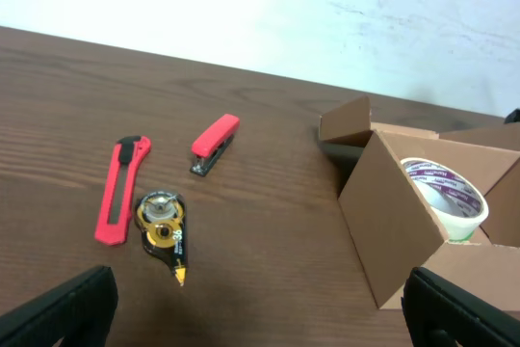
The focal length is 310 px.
Relative to my gripper, is the box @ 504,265 on the left or the right?
right
How long is a straight line from the fingertips to the red cutter @ 132,148 in millimetres? Leave out the unit.
289
how much distance between gripper fingers and the white roll
Give it in millimetres. Leave out the unit.
297
